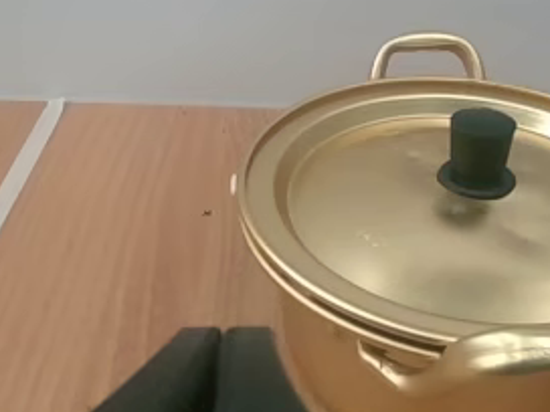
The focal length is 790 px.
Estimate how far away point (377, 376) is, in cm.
24.8
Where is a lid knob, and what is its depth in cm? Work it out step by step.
Position in the image: (478, 150)
Opposite edges: (475, 198), (478, 107)
Apparent size = √((478 − 475)² + (198 − 107)²) = 91 px
Real size ≈ 3.2 cm
Depth = focal length × real size ÷ apparent size = 790 × 3.2 ÷ 91 = 27.8 cm
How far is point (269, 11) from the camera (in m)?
0.468
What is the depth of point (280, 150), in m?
0.312
